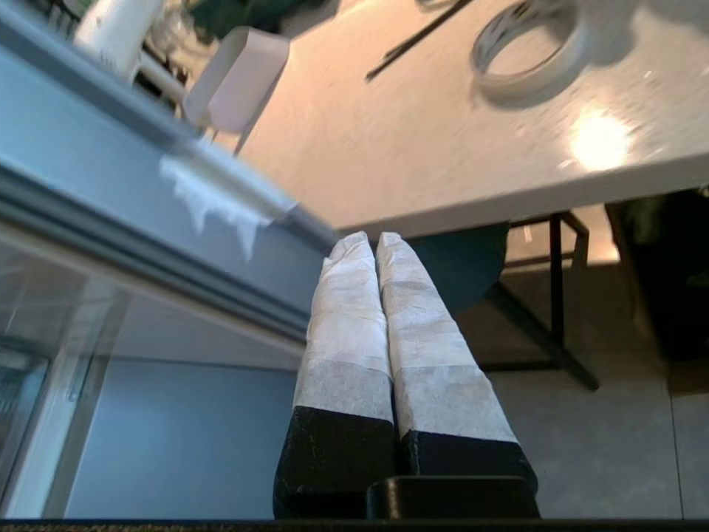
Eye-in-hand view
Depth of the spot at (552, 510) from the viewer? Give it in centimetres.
103.7 centimetres or so.
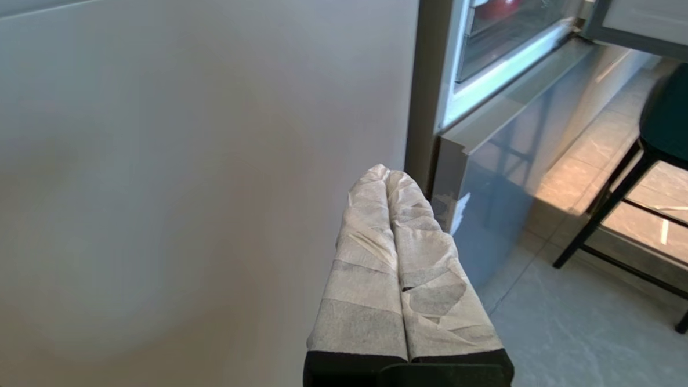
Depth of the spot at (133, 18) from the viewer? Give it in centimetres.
27.0 centimetres or so.
